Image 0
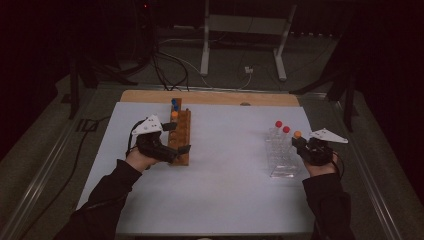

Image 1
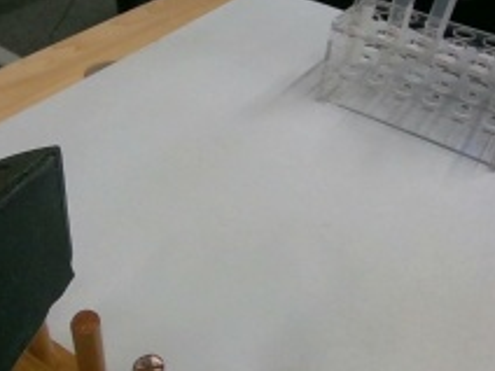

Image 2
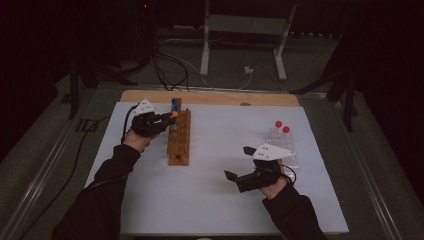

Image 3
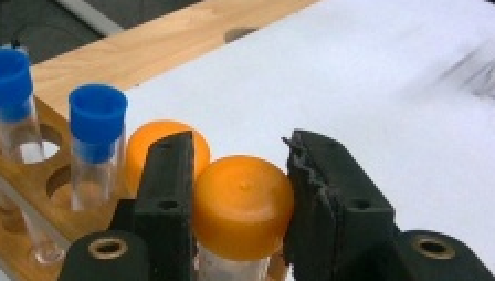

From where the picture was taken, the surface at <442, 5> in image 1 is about 390 mm away.
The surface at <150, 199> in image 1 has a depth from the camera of 331 mm.
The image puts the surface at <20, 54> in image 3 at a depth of 141 mm.
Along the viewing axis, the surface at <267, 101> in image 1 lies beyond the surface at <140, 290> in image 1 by 147 mm.
